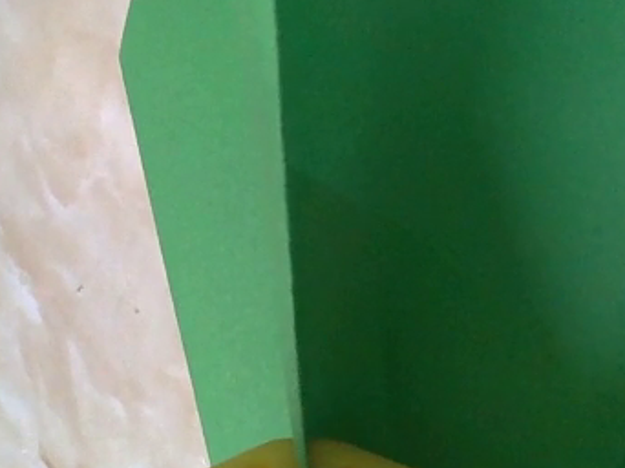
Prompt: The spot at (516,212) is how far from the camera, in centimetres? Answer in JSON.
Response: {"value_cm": 8.2}

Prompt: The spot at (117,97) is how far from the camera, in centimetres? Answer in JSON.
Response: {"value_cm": 12.3}

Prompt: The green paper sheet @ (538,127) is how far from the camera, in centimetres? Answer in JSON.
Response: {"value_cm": 7.9}

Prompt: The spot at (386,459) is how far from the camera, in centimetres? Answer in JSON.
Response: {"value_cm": 8.6}

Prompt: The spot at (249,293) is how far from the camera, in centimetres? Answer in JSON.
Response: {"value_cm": 10.7}

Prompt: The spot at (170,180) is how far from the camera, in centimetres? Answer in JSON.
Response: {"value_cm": 11.6}

